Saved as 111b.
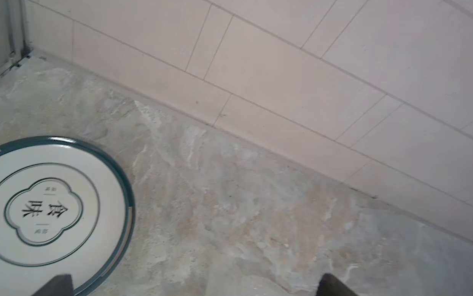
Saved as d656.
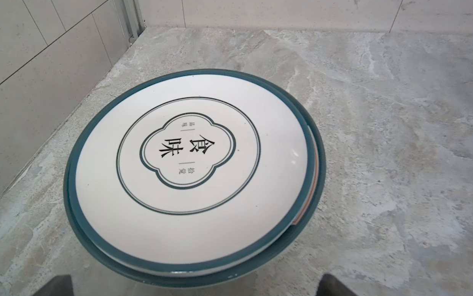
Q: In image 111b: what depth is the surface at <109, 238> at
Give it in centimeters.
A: 27.8 cm
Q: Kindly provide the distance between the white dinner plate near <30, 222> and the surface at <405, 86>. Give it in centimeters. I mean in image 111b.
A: 55.1 cm
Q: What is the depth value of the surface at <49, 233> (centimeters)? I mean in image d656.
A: 17.8 cm
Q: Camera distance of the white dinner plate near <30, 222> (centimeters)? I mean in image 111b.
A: 24.9 cm
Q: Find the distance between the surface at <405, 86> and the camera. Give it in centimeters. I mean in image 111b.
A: 44.8 cm
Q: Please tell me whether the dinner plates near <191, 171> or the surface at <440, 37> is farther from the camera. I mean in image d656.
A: the surface at <440, 37>
